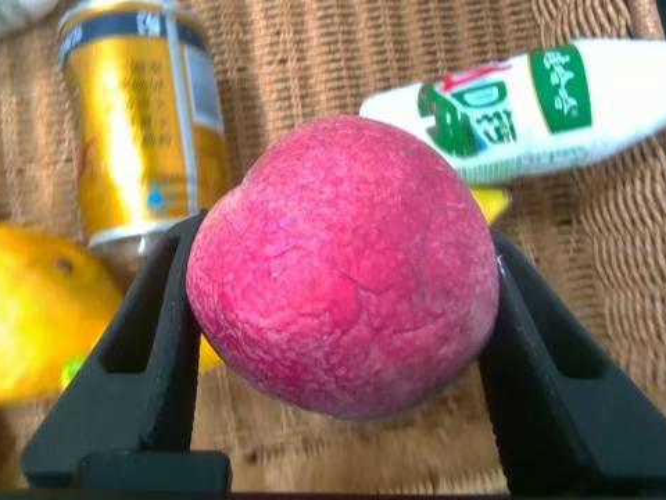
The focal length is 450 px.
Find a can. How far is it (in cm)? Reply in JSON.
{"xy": [143, 118], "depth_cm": 16.8}
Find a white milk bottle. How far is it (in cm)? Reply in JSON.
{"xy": [552, 103], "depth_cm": 17.7}
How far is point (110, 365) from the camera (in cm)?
8.6
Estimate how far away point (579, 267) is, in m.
0.248
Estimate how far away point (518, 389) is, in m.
0.090
